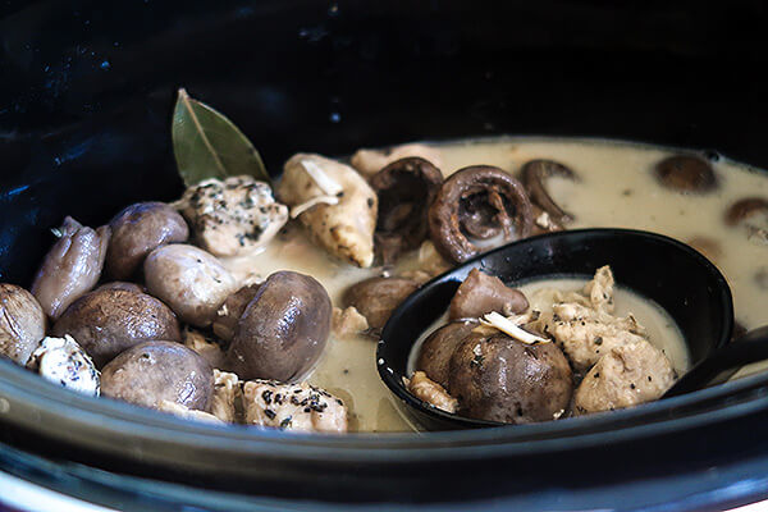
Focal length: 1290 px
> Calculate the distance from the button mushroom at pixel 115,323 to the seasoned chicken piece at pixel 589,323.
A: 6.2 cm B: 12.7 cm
B: 12.7 cm
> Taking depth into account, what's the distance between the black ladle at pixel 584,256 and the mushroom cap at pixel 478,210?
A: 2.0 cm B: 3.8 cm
B: 3.8 cm
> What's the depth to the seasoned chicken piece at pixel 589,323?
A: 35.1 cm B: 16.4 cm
A: 35.1 cm
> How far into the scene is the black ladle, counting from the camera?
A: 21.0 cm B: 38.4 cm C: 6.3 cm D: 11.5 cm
B: 38.4 cm
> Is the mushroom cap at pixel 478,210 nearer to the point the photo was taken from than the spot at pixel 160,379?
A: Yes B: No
B: No
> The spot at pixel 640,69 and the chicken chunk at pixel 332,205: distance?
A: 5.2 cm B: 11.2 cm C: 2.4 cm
B: 11.2 cm
